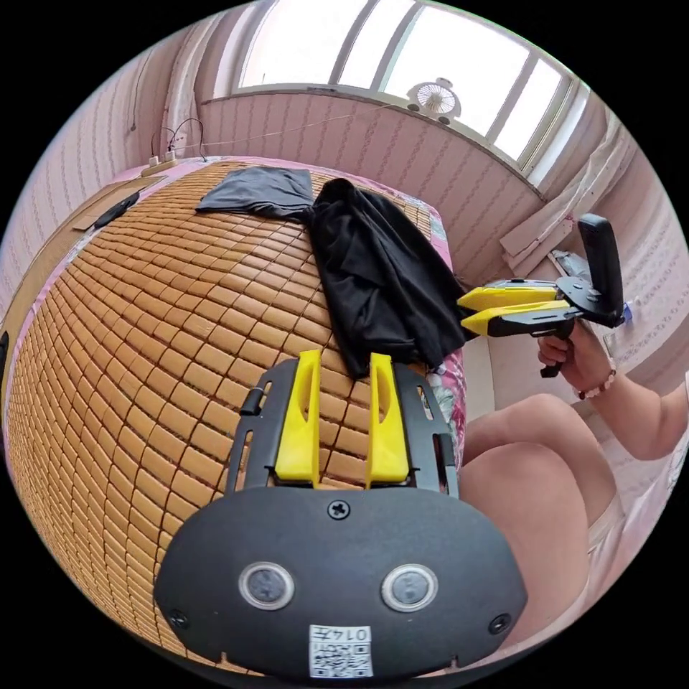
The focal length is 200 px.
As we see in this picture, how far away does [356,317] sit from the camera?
0.210m

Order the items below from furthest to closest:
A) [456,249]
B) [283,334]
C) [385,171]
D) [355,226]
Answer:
1. [456,249]
2. [385,171]
3. [355,226]
4. [283,334]

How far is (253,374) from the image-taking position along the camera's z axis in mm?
169

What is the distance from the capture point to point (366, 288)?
0.781ft

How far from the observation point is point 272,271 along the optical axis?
0.756 ft

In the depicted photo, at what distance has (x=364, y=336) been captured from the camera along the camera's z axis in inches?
7.89

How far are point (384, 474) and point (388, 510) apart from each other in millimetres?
16

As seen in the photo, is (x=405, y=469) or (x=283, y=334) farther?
(x=283, y=334)

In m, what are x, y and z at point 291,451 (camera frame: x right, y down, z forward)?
(-0.020, 0.036, 0.067)

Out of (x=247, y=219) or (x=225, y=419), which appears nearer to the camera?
(x=225, y=419)

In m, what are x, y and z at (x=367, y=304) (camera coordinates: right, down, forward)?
(0.024, -0.053, 0.224)

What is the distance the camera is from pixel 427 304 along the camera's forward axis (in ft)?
0.790

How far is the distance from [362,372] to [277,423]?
122 mm

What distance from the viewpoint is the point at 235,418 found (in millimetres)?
151

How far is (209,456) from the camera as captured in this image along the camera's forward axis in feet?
0.414

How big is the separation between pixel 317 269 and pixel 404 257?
12.7 cm

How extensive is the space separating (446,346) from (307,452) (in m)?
0.225

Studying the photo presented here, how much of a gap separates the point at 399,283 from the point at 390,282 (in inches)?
0.43

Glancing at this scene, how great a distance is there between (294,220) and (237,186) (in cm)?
18.8

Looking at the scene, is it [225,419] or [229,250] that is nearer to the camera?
[225,419]

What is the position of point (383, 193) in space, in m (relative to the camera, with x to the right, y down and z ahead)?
(0.110, -0.466, 0.485)

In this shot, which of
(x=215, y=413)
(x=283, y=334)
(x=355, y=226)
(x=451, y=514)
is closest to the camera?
(x=451, y=514)

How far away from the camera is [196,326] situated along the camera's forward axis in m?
0.173
